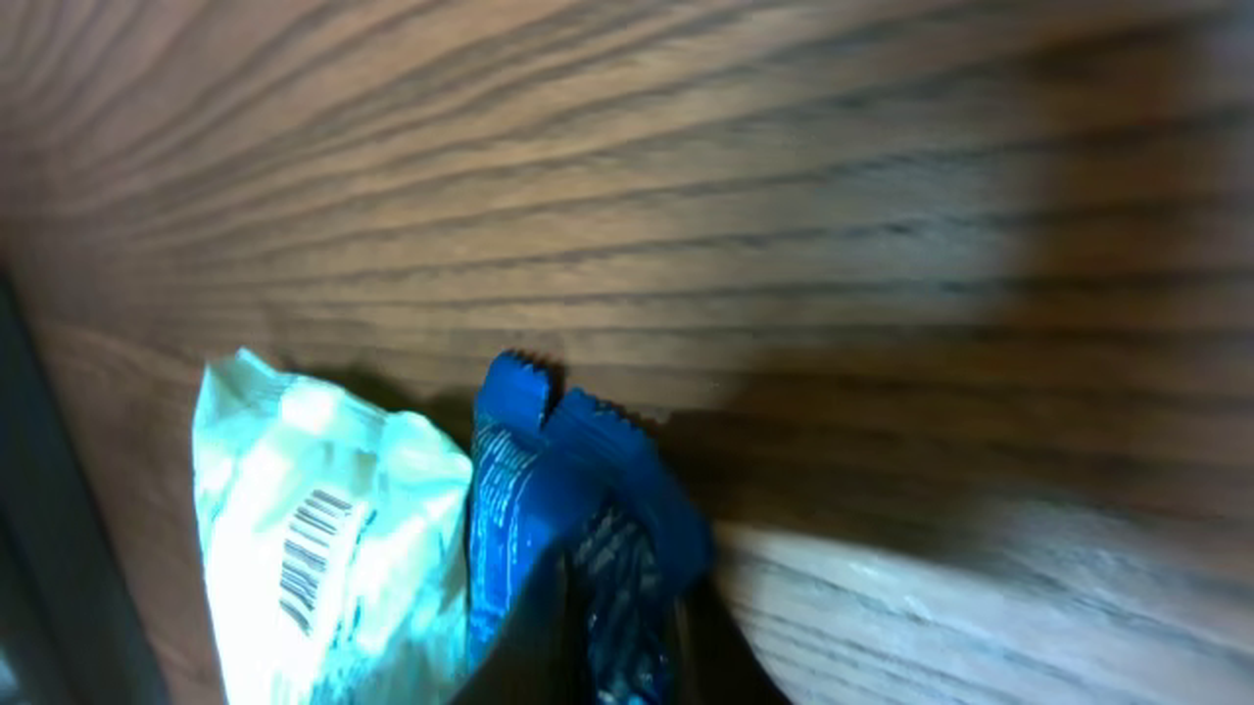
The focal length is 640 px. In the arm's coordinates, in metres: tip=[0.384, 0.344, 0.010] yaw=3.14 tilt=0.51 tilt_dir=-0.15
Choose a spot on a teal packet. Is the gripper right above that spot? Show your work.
Teal packet: pixel (334, 478)
Going straight down, the gripper lands at: (619, 582)
Gap right in the image ≈ -0.058 m
Gap up in the image ≈ 0.002 m
Image right, in the arm's axes = (cos(yaw), sin(yaw)) = (cos(3.14), sin(3.14)) = (-1.000, 0.002)
Image up, in the arm's axes = (-sin(yaw), cos(yaw)) = (-0.002, -1.000)
Move = gap right × image right + gap up × image up = -0.058 × (-1.000, 0.002) + 0.002 × (-0.002, -1.000) = (0.058, -0.002) m
Goal = tip + move = (0.384, 0.344) + (0.058, -0.002) = (0.442, 0.342) m
Distance to move = √(0.058² + (-0.002)²) = 0.058 m
Lined up (within 0.02 m)? 0.058 ≥ 0.02, so no
